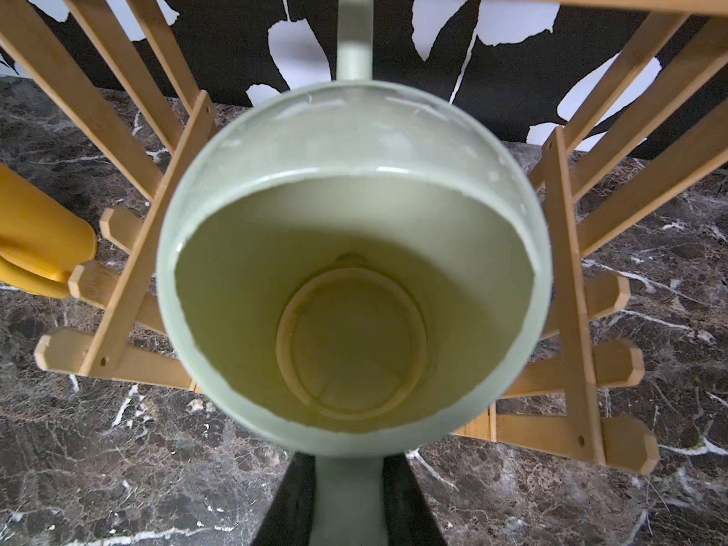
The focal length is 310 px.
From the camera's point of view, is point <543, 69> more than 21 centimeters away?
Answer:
yes
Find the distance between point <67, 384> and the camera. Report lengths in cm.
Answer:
28.9 centimeters
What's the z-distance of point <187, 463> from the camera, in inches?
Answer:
10.6 inches
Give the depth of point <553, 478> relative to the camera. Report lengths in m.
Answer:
0.283 meters
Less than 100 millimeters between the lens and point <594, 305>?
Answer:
no
